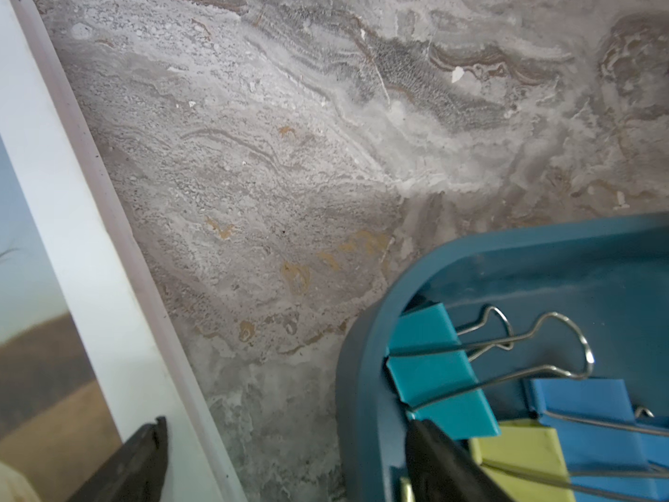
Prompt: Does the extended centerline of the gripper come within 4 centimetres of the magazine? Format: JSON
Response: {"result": false}

